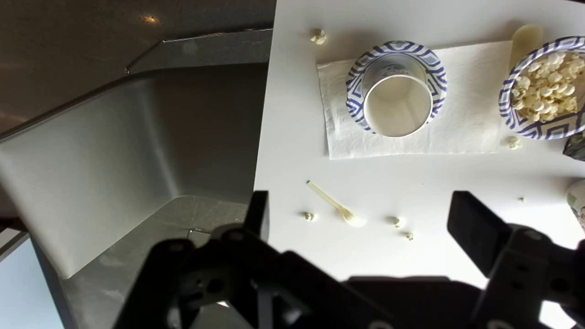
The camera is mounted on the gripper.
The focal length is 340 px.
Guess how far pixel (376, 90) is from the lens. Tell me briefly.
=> The distance between the lens and pixel (376, 90) is 21.3 in.
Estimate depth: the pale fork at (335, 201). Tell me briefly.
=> The camera is separated from the pale fork at (335, 201) by 27.0 in.
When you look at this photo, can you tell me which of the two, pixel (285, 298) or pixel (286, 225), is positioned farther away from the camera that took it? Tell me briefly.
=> Between pixel (285, 298) and pixel (286, 225), the one lying at greater depth is pixel (286, 225).
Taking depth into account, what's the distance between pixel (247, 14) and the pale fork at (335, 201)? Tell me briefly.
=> As the crow flies, pixel (247, 14) to the pale fork at (335, 201) is 37.2 in.
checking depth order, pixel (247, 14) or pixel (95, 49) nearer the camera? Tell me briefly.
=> For pixel (247, 14) versus pixel (95, 49), closer to the camera is pixel (247, 14).
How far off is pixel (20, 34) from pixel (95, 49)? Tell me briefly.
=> The real-world distance between pixel (95, 49) and pixel (20, 34) is approximately 14.9 in.
